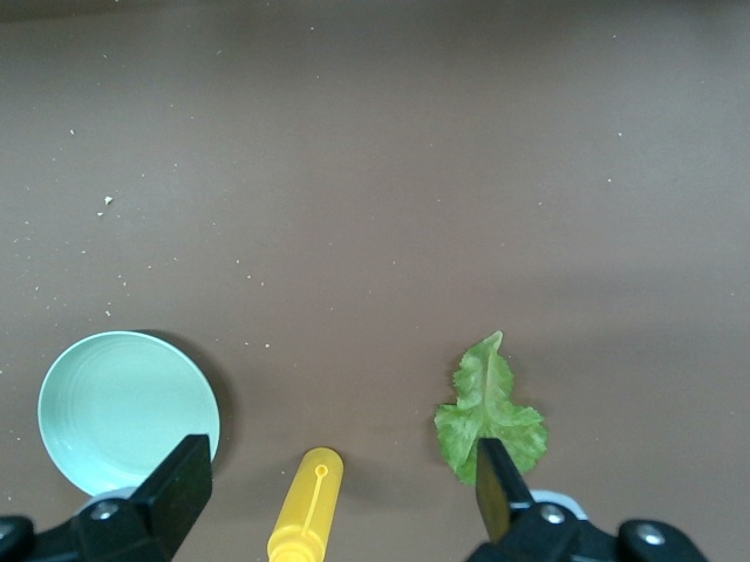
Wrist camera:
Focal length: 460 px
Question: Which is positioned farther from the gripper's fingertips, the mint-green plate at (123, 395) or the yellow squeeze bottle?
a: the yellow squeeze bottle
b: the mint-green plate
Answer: b

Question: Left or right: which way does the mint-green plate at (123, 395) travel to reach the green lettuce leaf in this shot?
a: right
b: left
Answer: a

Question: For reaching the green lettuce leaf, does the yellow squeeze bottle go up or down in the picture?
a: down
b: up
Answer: b

